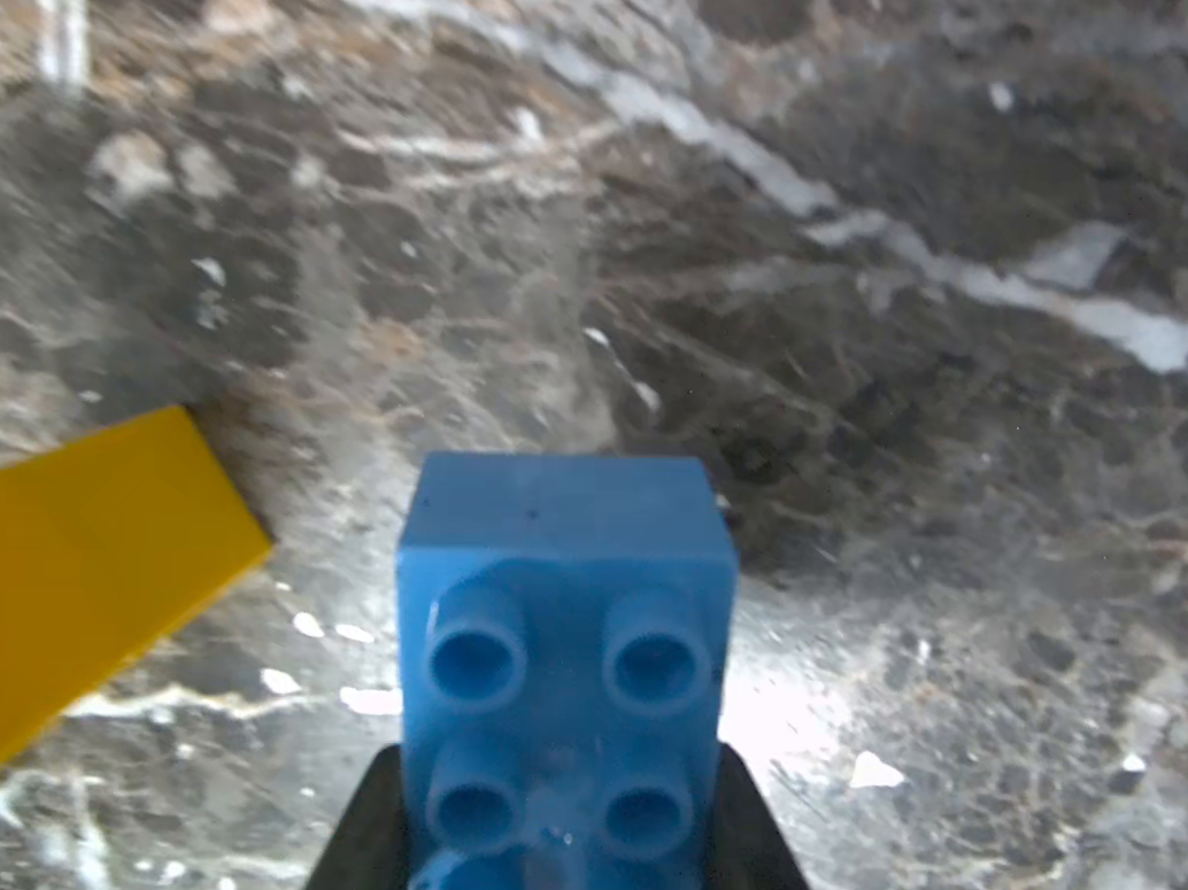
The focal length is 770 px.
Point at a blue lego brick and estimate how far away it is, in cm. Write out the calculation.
Pixel: (562, 557)
Opposite edges: (403, 731), (716, 731)
Apparent span = 716 − 403 = 313 px
Real span ≈ 3.0 cm
Depth = focal length × real span ÷ apparent span = 770 × 3.0 ÷ 313 = 7.4 cm
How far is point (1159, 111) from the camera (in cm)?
11.0
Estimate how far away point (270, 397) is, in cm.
14.2
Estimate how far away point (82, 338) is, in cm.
14.8
